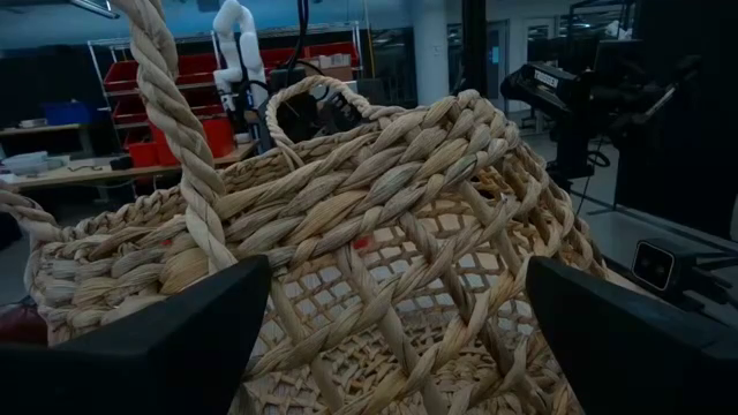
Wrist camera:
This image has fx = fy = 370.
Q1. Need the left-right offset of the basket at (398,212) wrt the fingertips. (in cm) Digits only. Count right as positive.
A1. -0.2

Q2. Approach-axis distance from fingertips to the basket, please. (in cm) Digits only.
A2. 1.0

